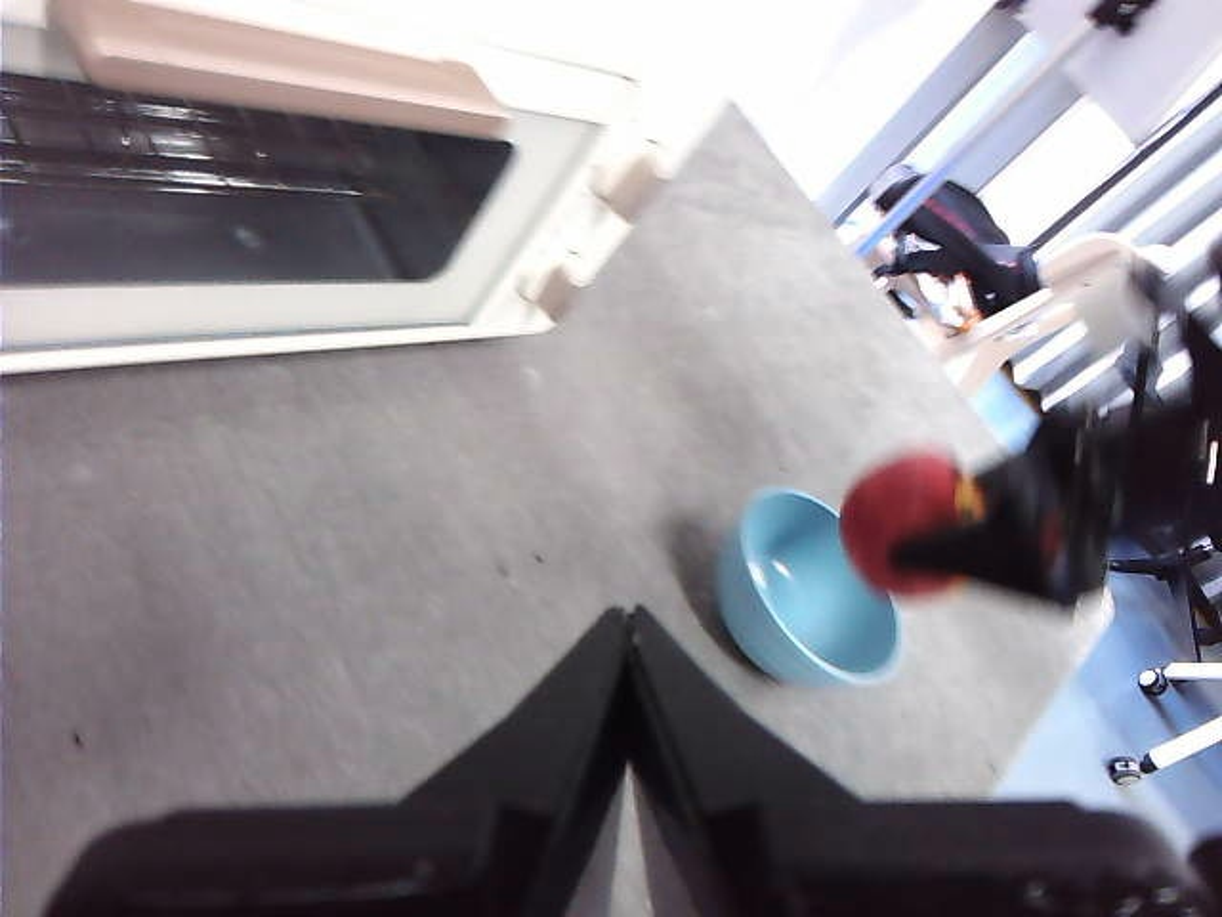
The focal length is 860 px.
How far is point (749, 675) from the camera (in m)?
0.499
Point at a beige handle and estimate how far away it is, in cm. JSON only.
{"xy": [134, 46], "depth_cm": 21.9}
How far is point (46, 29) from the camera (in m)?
0.224
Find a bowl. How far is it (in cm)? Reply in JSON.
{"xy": [799, 610], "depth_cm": 54.4}
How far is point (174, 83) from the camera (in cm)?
22.8
